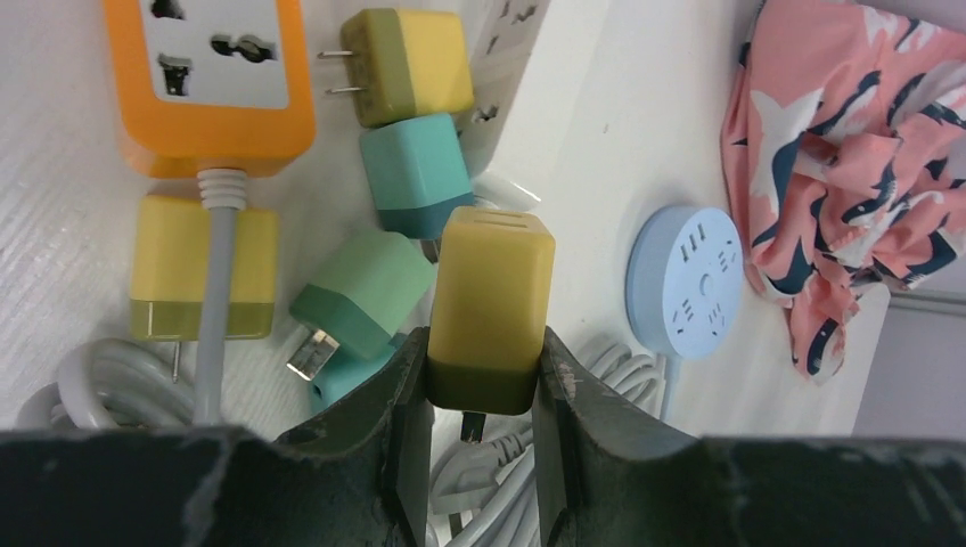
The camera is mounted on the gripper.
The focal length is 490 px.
Operator: Thinking about the cloth at pixel (843,147), would the socket at pixel (534,48) need to go farther away from the camera or closer to the camera to end up in the same spot?
Robot: farther
Operator: which way does the socket at pixel (534,48) need to move to get to the cloth at pixel (843,147)? left or right?
Robot: right
